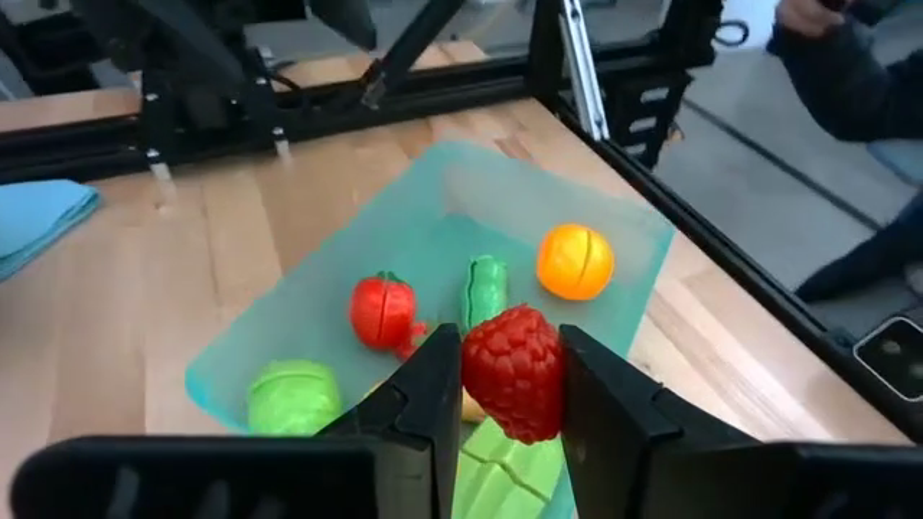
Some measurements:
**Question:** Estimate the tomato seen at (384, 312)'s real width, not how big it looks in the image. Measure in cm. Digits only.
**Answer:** 3.9

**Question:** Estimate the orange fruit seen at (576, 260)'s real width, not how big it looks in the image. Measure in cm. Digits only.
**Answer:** 5.2

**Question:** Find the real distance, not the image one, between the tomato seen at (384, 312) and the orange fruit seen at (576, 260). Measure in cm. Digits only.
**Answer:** 13.2

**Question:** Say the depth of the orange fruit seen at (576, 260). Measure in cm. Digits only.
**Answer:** 31.6

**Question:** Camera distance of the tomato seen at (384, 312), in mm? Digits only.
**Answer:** 286

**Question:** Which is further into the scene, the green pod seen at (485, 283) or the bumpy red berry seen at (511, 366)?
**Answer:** green pod

